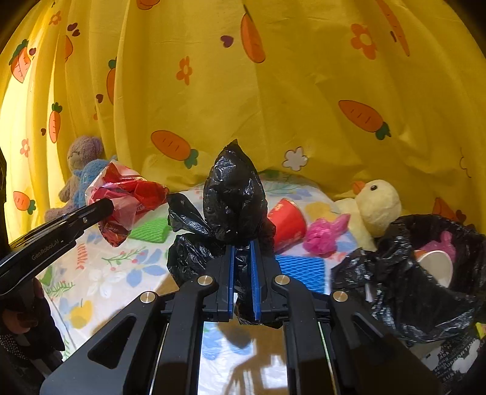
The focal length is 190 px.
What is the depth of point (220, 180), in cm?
11.1
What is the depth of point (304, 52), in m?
0.357
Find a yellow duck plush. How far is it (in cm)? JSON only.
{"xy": [377, 207], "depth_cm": 34.6}
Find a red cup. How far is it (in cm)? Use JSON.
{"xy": [287, 225], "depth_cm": 29.8}
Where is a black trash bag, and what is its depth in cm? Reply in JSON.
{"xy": [234, 194], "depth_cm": 10.9}
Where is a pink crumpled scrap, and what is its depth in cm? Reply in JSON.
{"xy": [322, 235], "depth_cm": 26.9}
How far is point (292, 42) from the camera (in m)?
0.351
